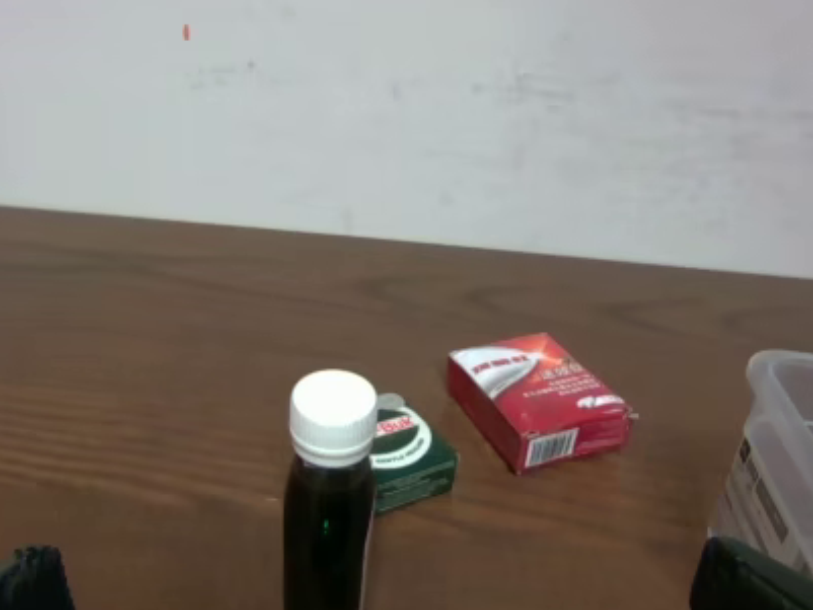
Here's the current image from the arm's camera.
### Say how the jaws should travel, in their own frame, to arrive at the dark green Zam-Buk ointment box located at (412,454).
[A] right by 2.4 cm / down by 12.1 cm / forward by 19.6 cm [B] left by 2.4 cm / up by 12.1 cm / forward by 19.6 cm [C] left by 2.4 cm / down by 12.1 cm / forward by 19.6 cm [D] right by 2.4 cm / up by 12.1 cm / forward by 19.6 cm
A

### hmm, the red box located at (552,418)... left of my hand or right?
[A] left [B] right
B

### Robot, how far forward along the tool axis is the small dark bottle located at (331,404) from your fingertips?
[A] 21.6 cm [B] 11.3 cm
B

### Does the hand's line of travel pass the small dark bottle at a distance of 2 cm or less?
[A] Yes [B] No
B

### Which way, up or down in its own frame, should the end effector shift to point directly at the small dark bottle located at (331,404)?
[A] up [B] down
B

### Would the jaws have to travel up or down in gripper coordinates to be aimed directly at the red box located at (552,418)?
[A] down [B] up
A

